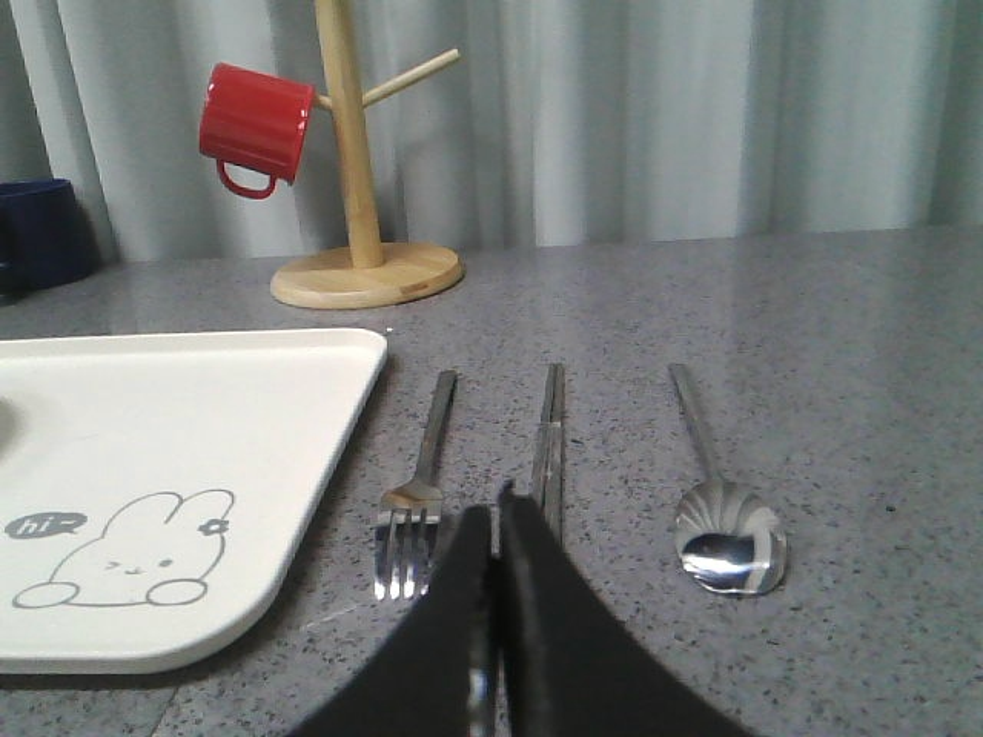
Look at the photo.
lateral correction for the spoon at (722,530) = right
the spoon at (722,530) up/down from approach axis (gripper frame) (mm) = down 81
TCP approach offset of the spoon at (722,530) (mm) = 130
